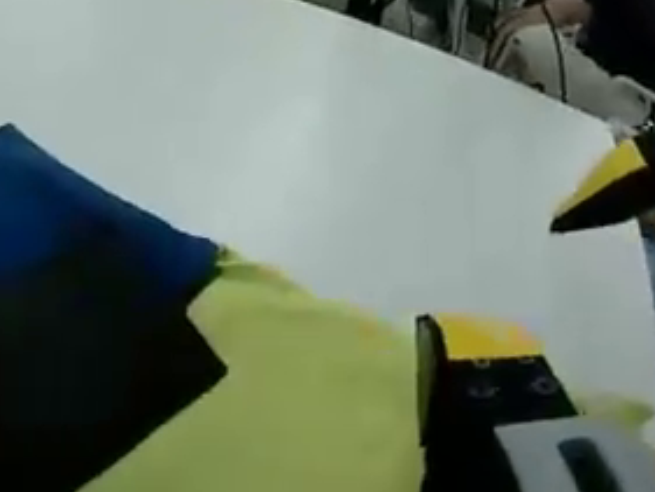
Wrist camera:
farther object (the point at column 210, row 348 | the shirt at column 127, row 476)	The point at column 210, row 348
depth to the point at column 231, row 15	43cm
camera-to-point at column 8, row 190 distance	20cm
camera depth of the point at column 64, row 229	19cm
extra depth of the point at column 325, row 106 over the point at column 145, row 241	15cm
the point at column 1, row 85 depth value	26cm
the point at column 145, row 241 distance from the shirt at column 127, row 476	10cm
